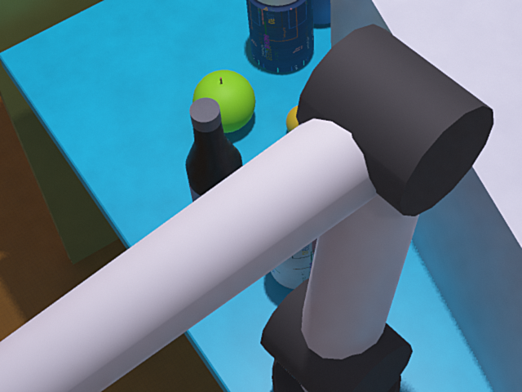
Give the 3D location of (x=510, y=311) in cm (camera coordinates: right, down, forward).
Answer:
(23.0, 10.6, 102.0)

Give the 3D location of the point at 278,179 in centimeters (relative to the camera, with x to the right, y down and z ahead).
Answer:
(1.3, -1.2, 82.0)

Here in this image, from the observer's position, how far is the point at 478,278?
1079 millimetres

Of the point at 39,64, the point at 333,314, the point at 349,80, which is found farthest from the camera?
the point at 39,64

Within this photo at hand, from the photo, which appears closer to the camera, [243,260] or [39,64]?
[243,260]

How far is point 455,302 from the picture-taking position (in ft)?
3.874

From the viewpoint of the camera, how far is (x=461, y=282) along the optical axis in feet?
3.727

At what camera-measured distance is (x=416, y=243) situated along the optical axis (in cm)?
124.8

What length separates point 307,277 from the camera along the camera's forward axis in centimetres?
120.9

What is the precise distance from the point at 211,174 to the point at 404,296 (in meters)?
0.260

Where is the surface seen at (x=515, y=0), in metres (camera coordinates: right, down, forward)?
(0.248, -0.191, 1.084)

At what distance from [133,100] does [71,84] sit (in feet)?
0.283

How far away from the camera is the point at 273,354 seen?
1086mm

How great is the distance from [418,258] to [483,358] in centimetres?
14.6

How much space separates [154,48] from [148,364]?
640 millimetres

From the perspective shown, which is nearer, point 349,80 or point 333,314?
point 349,80

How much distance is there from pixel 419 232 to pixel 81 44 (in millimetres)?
522

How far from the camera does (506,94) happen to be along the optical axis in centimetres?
102.4

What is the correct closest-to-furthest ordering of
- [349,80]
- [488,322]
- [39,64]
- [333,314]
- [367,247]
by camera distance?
[349,80], [367,247], [333,314], [488,322], [39,64]

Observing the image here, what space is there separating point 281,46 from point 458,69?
35.3 cm

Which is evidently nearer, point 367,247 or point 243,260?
point 243,260

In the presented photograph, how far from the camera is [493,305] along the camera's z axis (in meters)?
1.062

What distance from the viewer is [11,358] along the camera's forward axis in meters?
0.851
